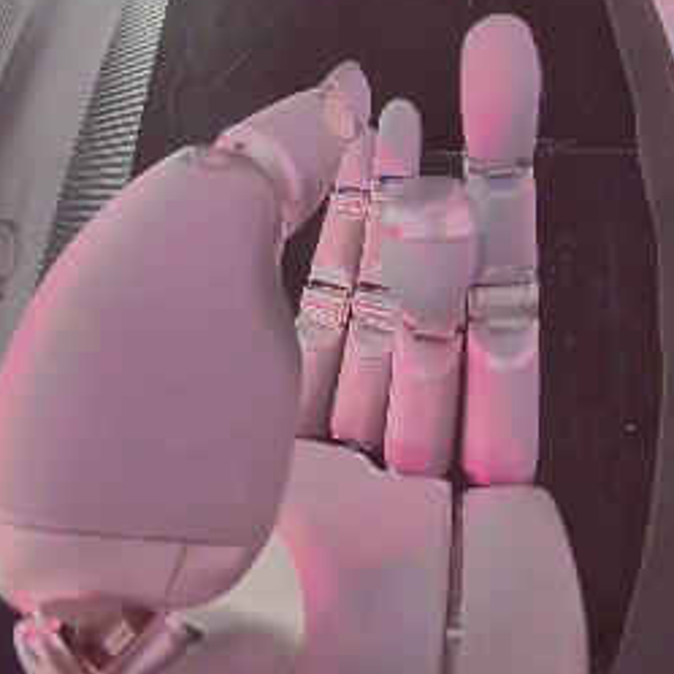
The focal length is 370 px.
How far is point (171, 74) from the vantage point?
935 mm

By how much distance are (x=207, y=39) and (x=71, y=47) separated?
3.057ft

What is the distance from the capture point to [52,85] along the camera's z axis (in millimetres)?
1137

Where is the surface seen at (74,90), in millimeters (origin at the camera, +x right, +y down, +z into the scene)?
(-1087, -790, 1112)

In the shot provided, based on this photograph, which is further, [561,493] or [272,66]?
[272,66]

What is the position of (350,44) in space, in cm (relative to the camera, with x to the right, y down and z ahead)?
(5.3, -54.7, 76.1)

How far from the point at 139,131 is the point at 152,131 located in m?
0.066

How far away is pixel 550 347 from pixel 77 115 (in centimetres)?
164.5

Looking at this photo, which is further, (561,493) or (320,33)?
(320,33)

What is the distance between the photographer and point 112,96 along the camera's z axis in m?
1.028

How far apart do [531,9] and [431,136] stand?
36.4 centimetres

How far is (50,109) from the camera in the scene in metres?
1.118

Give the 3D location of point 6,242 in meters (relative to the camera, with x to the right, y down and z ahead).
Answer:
(-1.309, -0.235, 1.060)

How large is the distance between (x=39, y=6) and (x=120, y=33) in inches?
28.47

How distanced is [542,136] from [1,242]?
183.3cm

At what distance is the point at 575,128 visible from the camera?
64.2 centimetres

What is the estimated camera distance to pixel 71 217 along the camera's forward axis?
3.326 ft

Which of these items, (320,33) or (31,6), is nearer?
(320,33)

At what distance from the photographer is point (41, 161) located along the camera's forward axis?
1.090m

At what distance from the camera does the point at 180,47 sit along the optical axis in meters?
0.939

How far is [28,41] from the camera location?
3.618 feet
